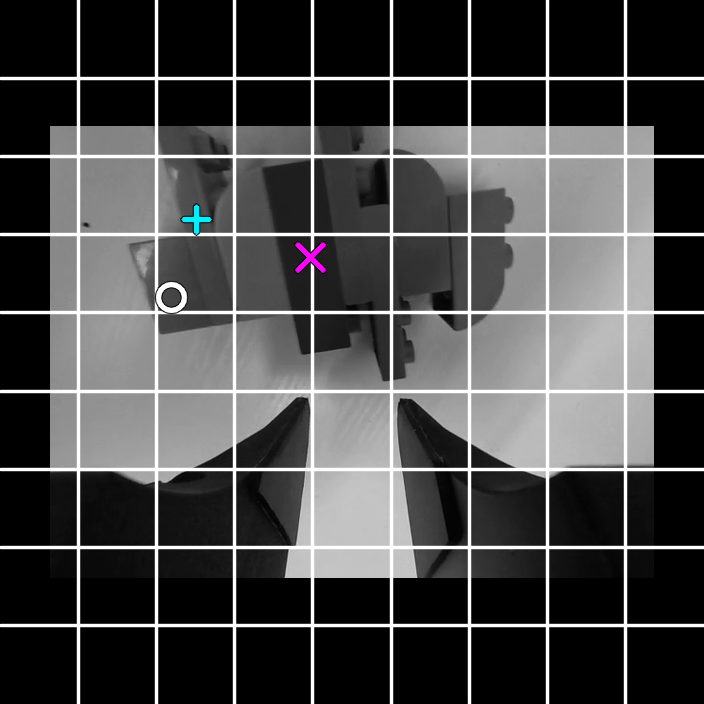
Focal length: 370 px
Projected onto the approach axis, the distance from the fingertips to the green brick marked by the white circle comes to 1.6 cm.
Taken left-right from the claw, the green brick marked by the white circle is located 6.0 cm to the left.
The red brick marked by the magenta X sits 6.2 cm from the gripper's fingertips.
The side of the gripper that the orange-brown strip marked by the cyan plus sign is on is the left.
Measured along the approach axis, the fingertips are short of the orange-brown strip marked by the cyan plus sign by 2.8 cm.
